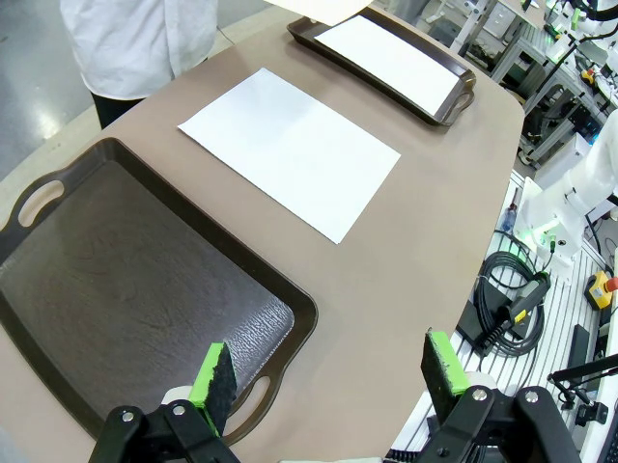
Prompt: Could you work out the distance between the red stop button at <600, 285> and the surface at <585, 186>? Roughly is fine.
Response: 31 centimeters

Prompt: For my depth test, please say which of the surface at <554, 425> and the surface at <23, 310> is the farther object.
Response: The surface at <23, 310>

Prompt: What's the distance from my viewpoint to the surface at <585, 186>? Roughly is fine.
Response: 60 centimeters

Prompt: The red stop button at <600, 285> farther than the surface at <82, 338> by? Roughly is fine.
Response: 36 centimeters

Prompt: Compared with the surface at <412, 290>, is the surface at <312, 139> farther from the camera? Write 1 for yes and 0 for no.
Response: 1

